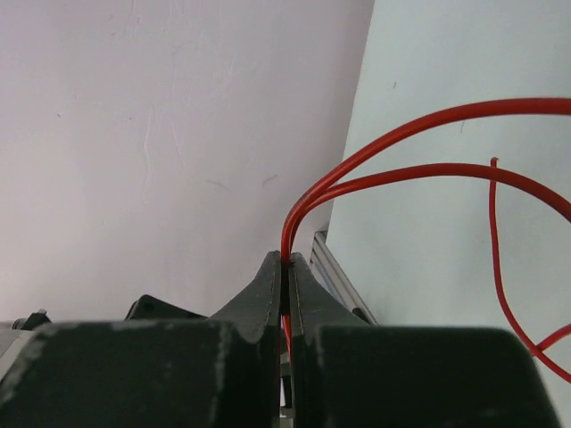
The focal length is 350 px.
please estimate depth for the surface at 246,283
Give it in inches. 30.3 in
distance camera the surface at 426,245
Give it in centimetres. 41.6 cm
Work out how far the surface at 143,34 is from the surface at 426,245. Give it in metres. 0.476 m
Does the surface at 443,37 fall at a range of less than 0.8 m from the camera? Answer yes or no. Yes
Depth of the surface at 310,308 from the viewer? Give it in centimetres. 8.4 cm
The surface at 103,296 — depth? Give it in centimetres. 68.7 cm
